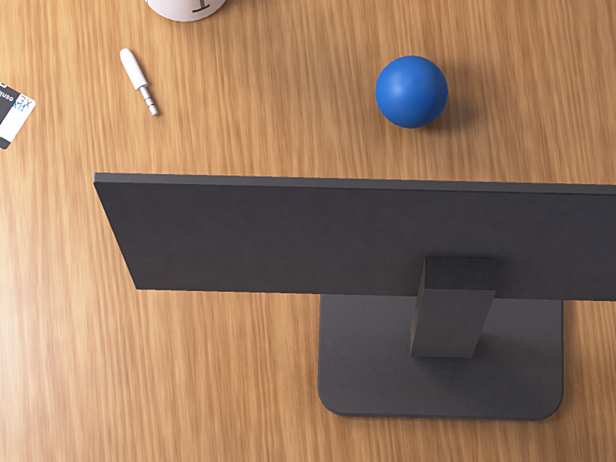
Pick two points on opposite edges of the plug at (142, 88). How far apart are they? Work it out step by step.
True size ~ 7.0 cm
Edges: (123, 49), (155, 115)
Size in pixels = sqrt((155 - 123)**2 + (115 - 49)**2) = 73 px
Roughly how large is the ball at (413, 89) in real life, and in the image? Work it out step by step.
True size ~ 6.6 cm
Edges: (386, 117), (437, 66)
Size in pixels = sqrt((437 - 386)**2 + (117 - 66)**2) = 72 px
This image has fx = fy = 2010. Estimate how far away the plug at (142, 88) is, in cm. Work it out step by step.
Depth = focal length * true size / size in pixels = 2010 * 7.0 / 73 = 192.7 cm
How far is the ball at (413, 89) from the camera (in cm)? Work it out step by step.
Depth = focal length * true size / size in pixels = 2010 * 6.6 / 72 = 184.2 cm
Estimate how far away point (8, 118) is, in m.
1.870
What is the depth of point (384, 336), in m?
1.805
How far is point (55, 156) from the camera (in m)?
1.861
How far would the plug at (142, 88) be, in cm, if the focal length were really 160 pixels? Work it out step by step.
Depth = focal length * true size / size in pixels = 160 * 7.0 / 73 = 15.3 cm
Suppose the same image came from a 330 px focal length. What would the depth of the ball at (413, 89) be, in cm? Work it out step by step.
Depth = focal length * true size / size in pixels = 330 * 6.6 / 72 = 30.2 cm
